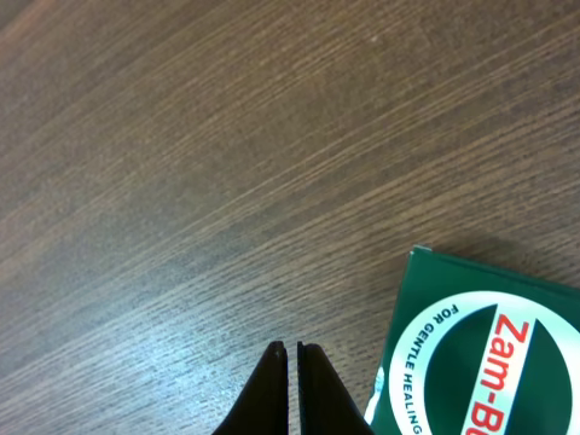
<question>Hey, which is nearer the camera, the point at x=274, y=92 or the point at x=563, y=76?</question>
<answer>the point at x=563, y=76</answer>
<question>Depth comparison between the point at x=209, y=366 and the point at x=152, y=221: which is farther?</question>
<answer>the point at x=152, y=221</answer>
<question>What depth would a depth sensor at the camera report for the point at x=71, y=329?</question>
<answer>~20.7 cm</answer>
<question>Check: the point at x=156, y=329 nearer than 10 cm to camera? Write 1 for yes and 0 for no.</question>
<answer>0</answer>
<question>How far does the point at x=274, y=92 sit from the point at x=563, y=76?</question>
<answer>~11.4 cm</answer>
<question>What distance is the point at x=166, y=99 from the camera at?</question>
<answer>~20.8 cm</answer>
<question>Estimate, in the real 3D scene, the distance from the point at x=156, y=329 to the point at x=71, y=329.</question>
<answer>~5.6 cm</answer>
